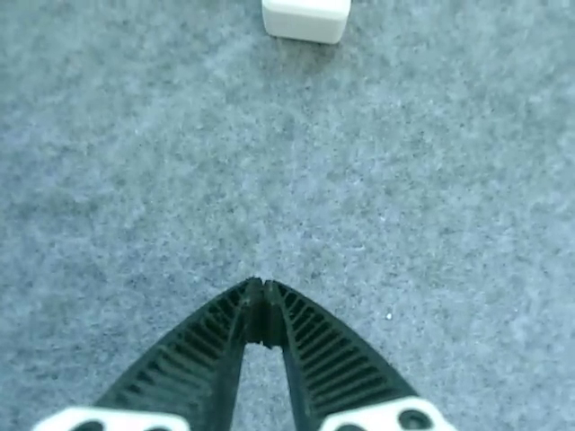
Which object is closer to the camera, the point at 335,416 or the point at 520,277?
the point at 335,416

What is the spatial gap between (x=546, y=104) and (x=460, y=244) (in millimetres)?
83

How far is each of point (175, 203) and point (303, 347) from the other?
0.389 feet

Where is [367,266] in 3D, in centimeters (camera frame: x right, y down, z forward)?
(3.3, 2.3, 19.2)

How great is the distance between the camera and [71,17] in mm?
205

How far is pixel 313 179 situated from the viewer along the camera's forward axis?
197 mm

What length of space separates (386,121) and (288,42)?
0.210ft

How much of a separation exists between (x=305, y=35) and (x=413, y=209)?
10.0 centimetres

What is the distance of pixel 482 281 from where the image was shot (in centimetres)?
19.0

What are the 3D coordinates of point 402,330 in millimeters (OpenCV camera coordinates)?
(48, 53, 188)

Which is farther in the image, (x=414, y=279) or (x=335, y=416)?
(x=414, y=279)

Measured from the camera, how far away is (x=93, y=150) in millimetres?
198

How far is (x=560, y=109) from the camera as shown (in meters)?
0.200

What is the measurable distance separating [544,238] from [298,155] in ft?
0.405

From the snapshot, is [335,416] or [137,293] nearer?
[335,416]

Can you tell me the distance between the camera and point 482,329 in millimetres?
188

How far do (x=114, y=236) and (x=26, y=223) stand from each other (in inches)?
1.67

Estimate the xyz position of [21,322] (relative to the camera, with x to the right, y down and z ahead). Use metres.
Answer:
(-0.129, 0.049, 0.188)

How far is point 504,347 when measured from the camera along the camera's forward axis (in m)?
0.187

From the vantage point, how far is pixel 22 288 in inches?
7.47

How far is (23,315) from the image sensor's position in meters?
0.189
